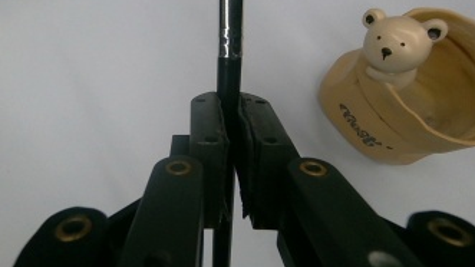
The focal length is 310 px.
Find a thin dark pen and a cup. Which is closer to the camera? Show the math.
Thin dark pen: pixel (230, 0), depth ≈ 8.6 cm
Cup: pixel (398, 122), depth ≈ 16.2 cm
Depths: 8.6 < 16.2
Closer: thin dark pen
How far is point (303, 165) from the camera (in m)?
0.07
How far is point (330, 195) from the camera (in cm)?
6.2
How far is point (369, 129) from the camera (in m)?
0.18
